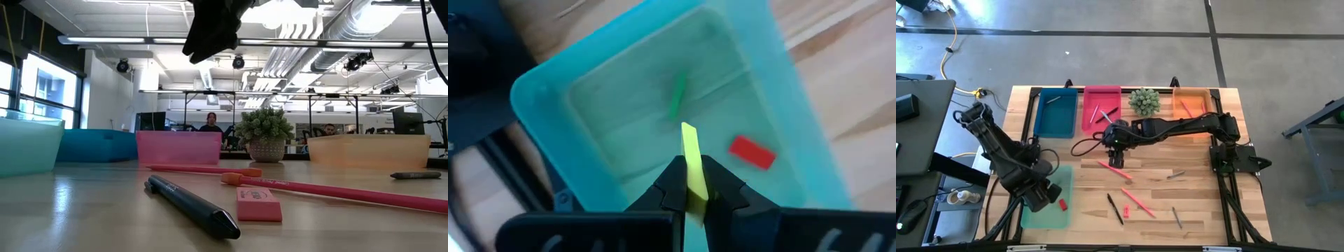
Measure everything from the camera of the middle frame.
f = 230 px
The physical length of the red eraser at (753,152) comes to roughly 4.9 centimeters.
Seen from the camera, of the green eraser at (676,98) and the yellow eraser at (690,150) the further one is the green eraser.
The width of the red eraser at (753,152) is 2.3 centimeters.
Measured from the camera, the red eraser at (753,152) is 23.3 centimeters away.
